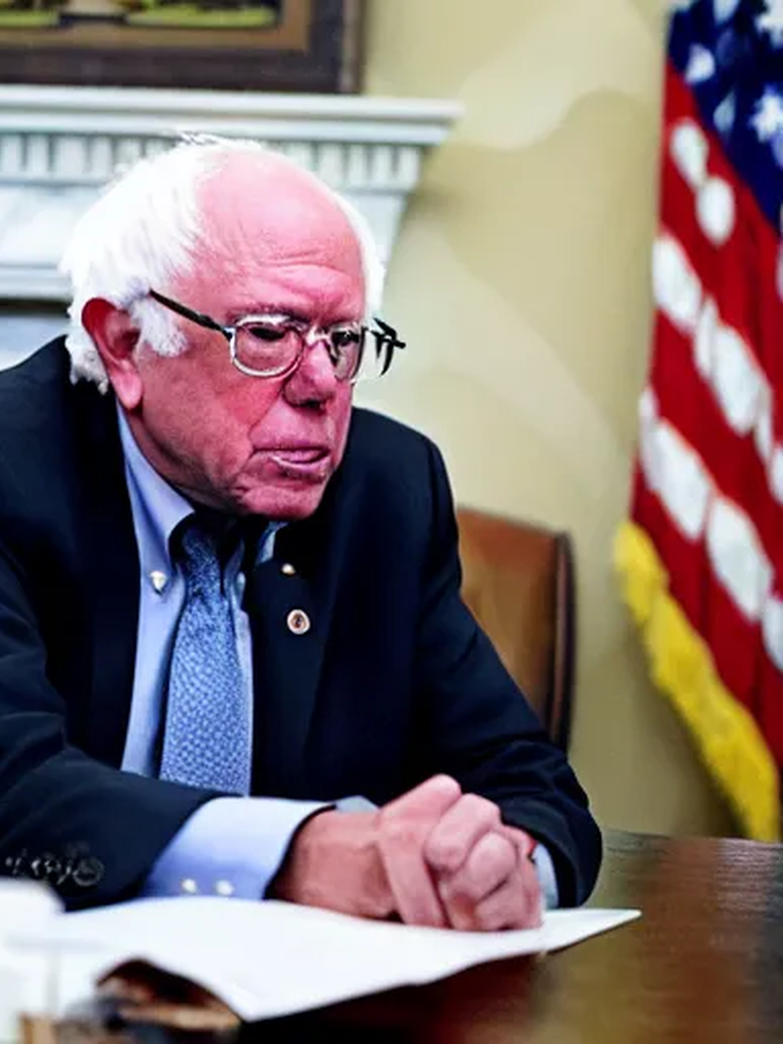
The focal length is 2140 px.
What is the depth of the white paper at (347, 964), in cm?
137.7
